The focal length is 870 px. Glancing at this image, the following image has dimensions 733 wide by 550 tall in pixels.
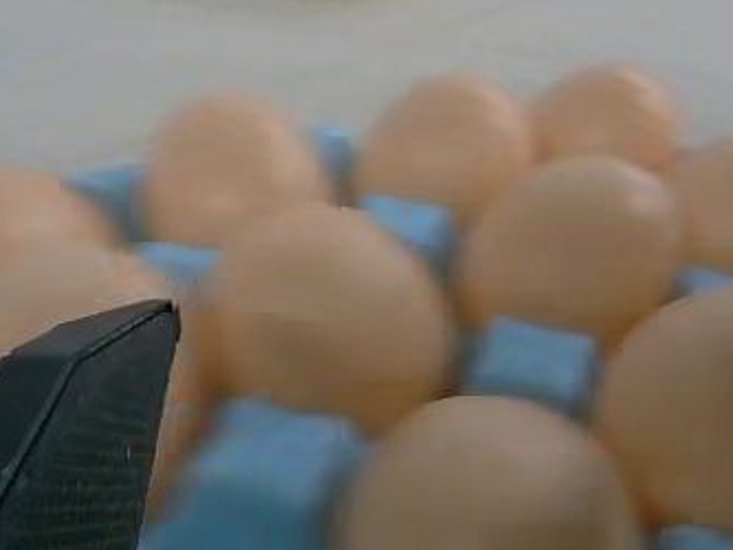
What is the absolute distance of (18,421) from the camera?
6.9 centimetres

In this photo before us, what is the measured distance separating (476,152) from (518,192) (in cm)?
2.5

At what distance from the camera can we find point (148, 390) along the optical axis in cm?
9.5

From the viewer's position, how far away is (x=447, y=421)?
12.6cm

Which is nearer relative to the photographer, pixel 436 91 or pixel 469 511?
pixel 469 511

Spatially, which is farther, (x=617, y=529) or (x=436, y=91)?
(x=436, y=91)

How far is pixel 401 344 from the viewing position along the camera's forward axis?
0.142m

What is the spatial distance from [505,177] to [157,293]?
0.089 metres

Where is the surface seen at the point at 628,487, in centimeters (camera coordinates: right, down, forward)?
(3.9, 3.1, 12.5)

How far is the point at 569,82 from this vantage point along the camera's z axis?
0.745 ft

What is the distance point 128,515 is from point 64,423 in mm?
20

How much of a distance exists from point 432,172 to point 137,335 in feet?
0.391

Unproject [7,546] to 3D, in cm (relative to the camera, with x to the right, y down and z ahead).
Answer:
(-2.5, 1.9, 6.2)

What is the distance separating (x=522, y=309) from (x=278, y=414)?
0.181 ft

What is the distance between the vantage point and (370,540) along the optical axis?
114 mm

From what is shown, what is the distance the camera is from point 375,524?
11.5 cm

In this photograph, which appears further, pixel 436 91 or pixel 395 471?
pixel 436 91

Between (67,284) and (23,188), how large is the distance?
0.041 metres

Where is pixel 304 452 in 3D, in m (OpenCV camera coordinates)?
(-0.009, 0.025, 0.124)

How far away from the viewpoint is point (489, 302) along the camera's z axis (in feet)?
0.558

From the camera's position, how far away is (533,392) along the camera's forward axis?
0.467ft
